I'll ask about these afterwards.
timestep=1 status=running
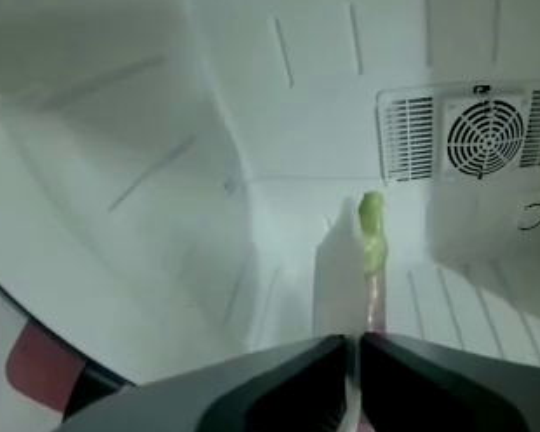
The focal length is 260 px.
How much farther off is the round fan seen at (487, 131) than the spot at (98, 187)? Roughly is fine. That's about 6 centimeters.
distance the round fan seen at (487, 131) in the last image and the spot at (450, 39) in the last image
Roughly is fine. Estimated: 10 centimeters.
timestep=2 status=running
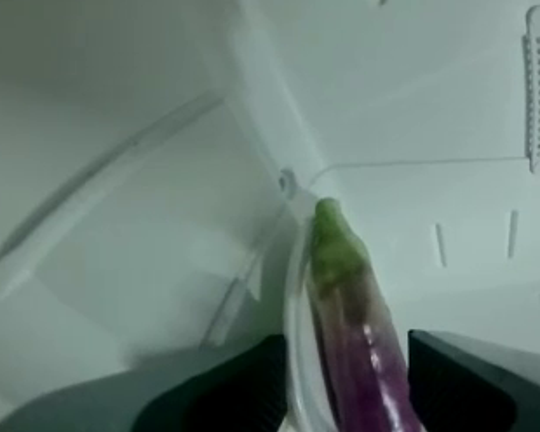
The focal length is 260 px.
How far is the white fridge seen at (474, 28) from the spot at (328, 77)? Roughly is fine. Looks like 8 centimeters.
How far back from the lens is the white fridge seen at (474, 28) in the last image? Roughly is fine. The white fridge seen at (474, 28) in the last image sits about 9 centimeters away.
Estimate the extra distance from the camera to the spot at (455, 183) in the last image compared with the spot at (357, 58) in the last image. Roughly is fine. Just about 3 centimeters.
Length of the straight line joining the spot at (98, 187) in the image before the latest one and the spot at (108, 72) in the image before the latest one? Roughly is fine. roughly 6 centimeters
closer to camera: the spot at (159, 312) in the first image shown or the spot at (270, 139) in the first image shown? The spot at (159, 312) in the first image shown is closer.
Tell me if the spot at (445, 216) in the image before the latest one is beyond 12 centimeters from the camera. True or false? True
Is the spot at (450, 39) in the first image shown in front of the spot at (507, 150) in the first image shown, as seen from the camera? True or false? True
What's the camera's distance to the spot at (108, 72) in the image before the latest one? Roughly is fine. The spot at (108, 72) in the image before the latest one sits about 13 centimeters away.
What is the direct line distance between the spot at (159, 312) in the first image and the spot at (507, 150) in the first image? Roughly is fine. Straight line: 33 centimeters.
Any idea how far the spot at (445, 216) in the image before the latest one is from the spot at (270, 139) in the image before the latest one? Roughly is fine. 22 centimeters or so.
